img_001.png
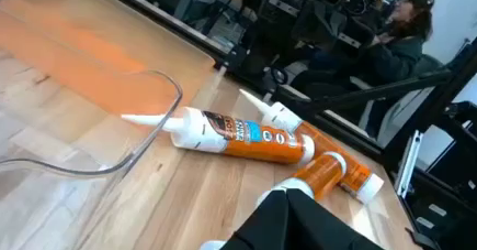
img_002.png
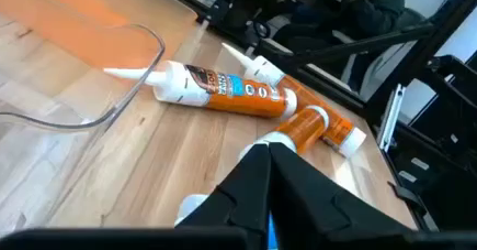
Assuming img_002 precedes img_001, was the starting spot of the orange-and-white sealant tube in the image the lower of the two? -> no
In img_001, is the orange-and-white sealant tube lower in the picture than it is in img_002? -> yes
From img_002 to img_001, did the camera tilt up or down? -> up
